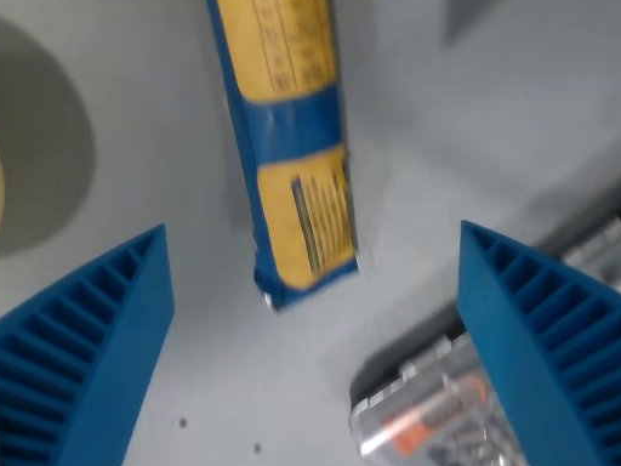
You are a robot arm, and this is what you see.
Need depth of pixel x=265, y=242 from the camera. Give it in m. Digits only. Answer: 0.264
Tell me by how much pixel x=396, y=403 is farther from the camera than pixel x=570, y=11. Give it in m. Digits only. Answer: 0.051
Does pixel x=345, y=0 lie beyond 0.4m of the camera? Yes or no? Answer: no
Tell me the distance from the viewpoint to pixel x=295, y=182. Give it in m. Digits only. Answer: 0.250
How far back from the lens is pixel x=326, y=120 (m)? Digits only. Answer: 0.244
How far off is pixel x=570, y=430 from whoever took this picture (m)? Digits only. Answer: 0.102
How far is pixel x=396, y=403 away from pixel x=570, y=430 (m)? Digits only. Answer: 0.209
